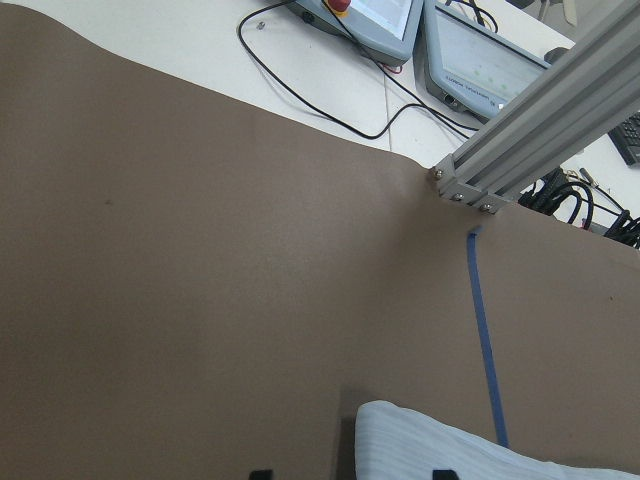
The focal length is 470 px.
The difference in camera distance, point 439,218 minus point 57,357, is 7 in.
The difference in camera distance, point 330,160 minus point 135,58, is -4 in.
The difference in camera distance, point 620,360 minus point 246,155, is 4 in.
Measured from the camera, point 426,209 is 16 in away.
